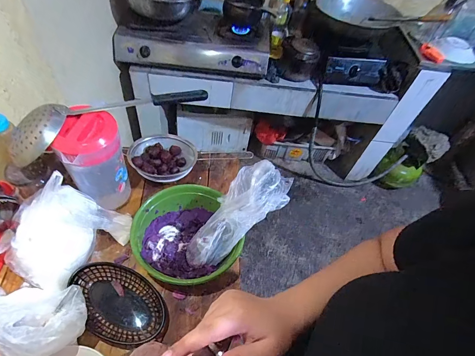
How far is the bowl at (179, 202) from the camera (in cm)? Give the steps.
Edge pixels: (129, 239), (244, 239)
Actual span ~ 26.1 cm
Apparent span = 244 - 129 = 115 px
Focal length ~ 280 px
Depth = focal length * actual span / apparent span = 280 * 26.1 / 115 = 63.5 cm
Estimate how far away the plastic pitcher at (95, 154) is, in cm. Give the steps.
Edge pixels: (104, 111), (105, 208)
Actual span ~ 21.6 cm
Apparent span = sqrt((105 - 104)**2 + (208 - 111)**2) = 97 px
Depth = focal length * actual span / apparent span = 280 * 21.6 / 97 = 62.4 cm
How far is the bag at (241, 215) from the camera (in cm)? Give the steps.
Edge pixels: (270, 162), (196, 267)
Actual span ~ 27.8 cm
Apparent span = sqrt((270 - 196)**2 + (267 - 162)**2) = 128 px
Depth = focal length * actual span / apparent span = 280 * 27.8 / 128 = 60.8 cm
